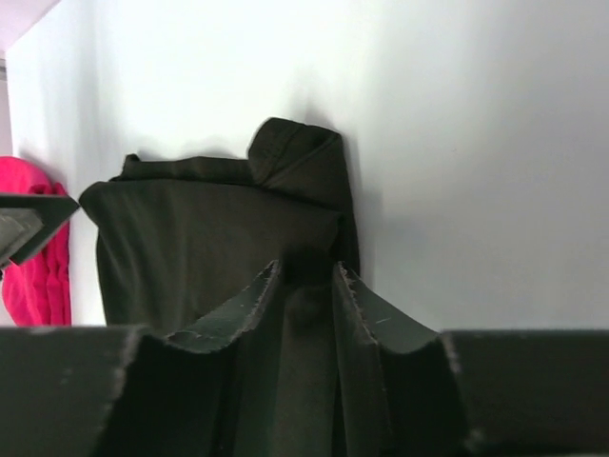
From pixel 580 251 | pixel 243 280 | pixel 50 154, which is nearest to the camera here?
pixel 580 251

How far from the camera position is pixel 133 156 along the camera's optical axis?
29.6 cm

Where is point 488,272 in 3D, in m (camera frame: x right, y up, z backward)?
(0.065, -0.015, -0.133)

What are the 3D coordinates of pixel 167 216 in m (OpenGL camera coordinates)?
(-0.100, 0.010, -0.263)

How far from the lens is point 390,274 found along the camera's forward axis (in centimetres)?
15.9

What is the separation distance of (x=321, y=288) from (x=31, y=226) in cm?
22.5

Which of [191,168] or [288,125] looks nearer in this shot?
[288,125]

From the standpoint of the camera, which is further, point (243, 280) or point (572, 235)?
point (243, 280)

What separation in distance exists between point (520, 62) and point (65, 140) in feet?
1.568

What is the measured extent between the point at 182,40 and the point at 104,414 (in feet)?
0.905

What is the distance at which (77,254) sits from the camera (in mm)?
429

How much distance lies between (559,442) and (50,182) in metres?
0.577

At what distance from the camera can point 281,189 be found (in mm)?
183

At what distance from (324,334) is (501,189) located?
3.60 inches

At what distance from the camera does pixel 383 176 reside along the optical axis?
0.159 m

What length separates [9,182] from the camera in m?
0.519

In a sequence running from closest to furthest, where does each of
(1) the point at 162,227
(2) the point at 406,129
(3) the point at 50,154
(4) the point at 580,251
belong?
(4) the point at 580,251 < (2) the point at 406,129 < (1) the point at 162,227 < (3) the point at 50,154

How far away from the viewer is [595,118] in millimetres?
111

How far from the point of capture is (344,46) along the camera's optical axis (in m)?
0.169

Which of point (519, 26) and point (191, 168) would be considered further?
point (191, 168)

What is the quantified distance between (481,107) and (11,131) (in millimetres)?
746

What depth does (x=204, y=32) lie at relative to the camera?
239 mm

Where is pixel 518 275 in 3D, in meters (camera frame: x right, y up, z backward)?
(0.072, -0.015, -0.127)
